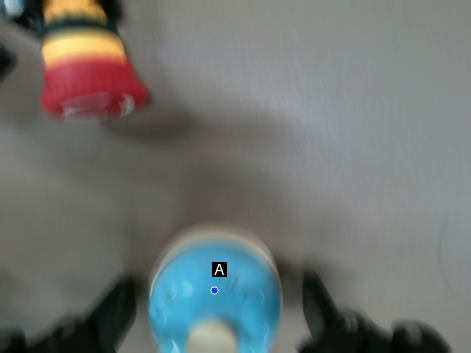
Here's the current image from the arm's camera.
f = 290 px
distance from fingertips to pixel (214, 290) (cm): 5.6
